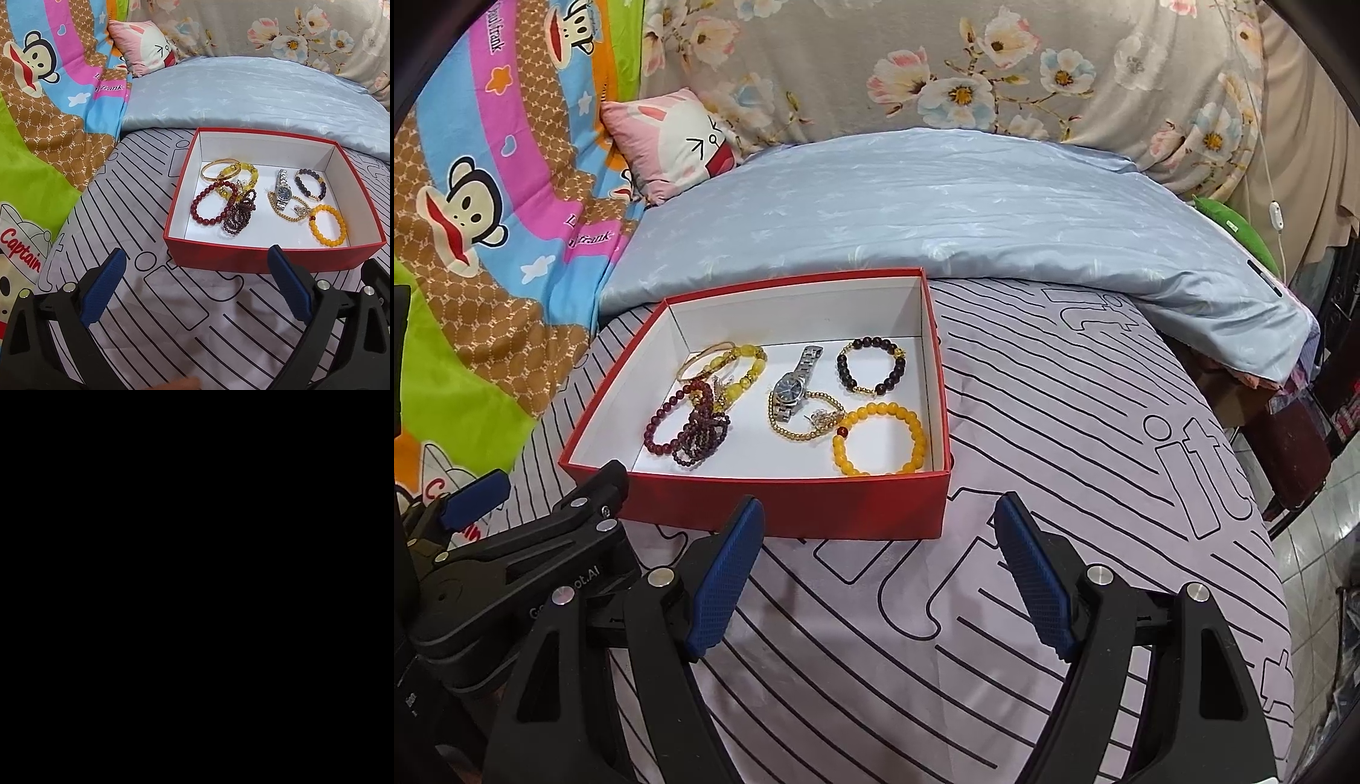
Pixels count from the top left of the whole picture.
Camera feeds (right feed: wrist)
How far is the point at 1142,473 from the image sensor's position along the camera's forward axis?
203 mm

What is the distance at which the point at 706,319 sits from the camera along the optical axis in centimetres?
30.3

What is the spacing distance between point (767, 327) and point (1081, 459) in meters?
0.266

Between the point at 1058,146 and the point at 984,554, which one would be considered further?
the point at 1058,146

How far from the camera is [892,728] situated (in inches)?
5.05

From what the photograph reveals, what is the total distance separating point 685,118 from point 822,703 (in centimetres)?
114.8

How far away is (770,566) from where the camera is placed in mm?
190

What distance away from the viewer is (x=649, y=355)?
0.266 metres

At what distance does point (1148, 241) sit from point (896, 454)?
51.3 cm

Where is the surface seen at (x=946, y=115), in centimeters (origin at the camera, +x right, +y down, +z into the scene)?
(19.5, -83.6, 82.4)

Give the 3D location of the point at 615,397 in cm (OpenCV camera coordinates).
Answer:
(-19.3, -0.6, 22.6)

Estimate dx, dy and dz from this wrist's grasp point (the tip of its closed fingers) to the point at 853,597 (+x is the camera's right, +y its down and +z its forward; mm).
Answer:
(-14, 63, 48)

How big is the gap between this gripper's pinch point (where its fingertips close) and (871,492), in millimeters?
27

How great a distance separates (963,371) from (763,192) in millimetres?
555

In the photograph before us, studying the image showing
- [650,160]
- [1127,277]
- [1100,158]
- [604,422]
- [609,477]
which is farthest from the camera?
[1100,158]

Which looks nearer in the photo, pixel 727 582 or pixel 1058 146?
pixel 727 582

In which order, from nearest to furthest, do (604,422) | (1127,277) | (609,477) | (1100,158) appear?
1. (609,477)
2. (604,422)
3. (1127,277)
4. (1100,158)

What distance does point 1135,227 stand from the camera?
1.488 ft

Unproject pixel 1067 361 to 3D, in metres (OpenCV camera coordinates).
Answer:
(0.156, -0.038, 0.281)

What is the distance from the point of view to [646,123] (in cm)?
57.5

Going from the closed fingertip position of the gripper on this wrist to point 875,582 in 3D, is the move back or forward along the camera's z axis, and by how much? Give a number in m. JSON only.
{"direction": "forward", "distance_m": 0.053}

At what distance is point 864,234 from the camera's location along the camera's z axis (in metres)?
0.400

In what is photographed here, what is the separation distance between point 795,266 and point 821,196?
0.804ft

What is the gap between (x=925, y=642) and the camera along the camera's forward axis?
15.8 cm

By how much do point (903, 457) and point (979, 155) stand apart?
0.815 metres

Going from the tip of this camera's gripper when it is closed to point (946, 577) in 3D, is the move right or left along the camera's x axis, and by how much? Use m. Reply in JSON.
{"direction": "right", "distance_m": 0.035}

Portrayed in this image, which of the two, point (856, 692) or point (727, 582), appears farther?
point (856, 692)
